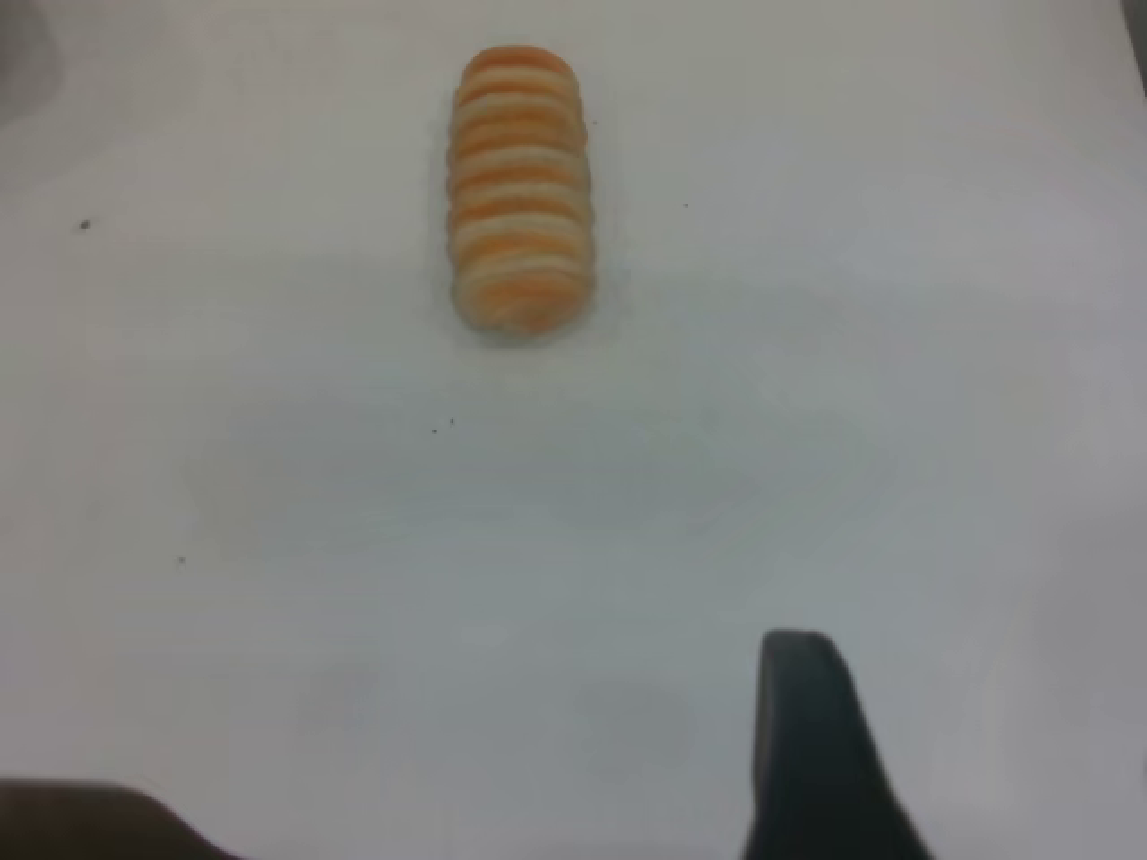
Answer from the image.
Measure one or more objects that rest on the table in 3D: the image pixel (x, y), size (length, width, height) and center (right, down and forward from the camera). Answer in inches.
1. brown bread roll: [522, 251], [5.4, 2.4, 1.8], [-1.0, -4.1, 19.4] in

